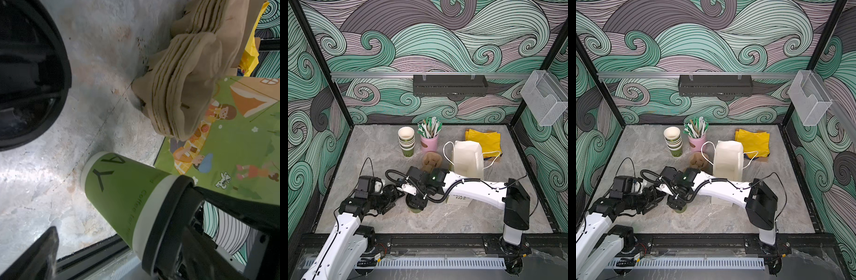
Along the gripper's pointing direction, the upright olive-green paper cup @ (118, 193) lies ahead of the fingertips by five centimetres.
